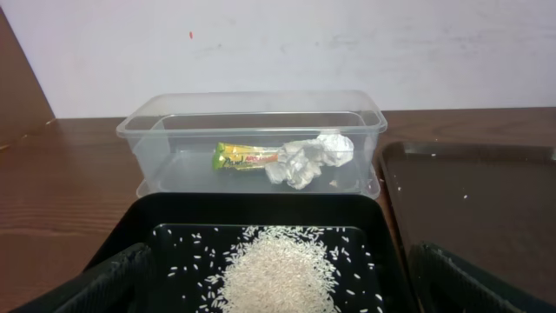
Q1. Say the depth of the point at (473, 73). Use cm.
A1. 56.8 cm.

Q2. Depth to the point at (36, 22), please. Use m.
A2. Depth: 0.531 m.

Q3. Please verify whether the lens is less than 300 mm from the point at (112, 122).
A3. nope

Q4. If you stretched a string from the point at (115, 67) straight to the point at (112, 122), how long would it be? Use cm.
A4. approx 12.3 cm

